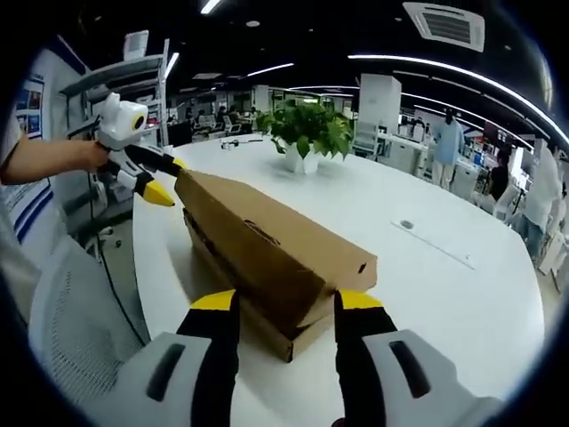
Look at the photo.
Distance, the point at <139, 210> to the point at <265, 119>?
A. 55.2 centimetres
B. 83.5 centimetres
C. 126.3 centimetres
A.
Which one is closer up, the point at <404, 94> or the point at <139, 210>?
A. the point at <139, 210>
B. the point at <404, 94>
A.
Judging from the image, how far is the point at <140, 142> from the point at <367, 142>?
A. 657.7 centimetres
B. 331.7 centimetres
B.
